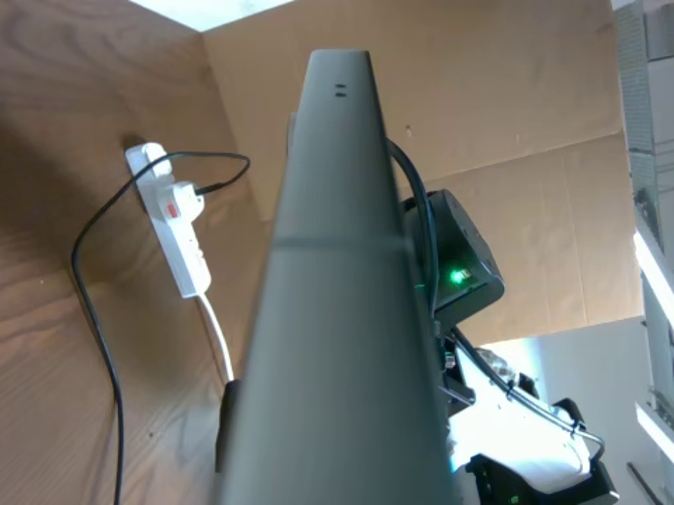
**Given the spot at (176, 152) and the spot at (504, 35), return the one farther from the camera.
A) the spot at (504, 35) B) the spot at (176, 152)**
A)

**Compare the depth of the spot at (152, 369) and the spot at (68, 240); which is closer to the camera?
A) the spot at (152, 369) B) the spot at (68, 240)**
B)

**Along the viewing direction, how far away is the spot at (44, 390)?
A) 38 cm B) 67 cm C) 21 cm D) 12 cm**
A)

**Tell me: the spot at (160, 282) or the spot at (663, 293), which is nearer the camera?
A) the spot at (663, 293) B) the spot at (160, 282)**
B)

